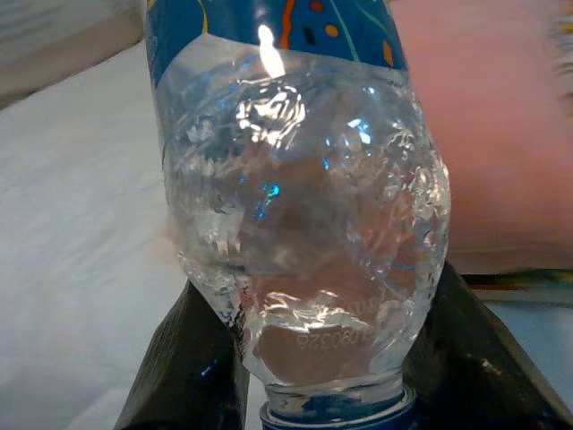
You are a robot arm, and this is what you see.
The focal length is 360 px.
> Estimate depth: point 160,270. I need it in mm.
293 mm.
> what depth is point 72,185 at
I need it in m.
Somewhere near 0.425 m.
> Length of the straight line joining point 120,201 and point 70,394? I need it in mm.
Best guess: 195 mm.
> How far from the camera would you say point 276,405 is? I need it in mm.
It's roughly 64 mm from the lens.
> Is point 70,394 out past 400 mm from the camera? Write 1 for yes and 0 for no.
0
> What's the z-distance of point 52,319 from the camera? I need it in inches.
Somewhere near 10.8 in.
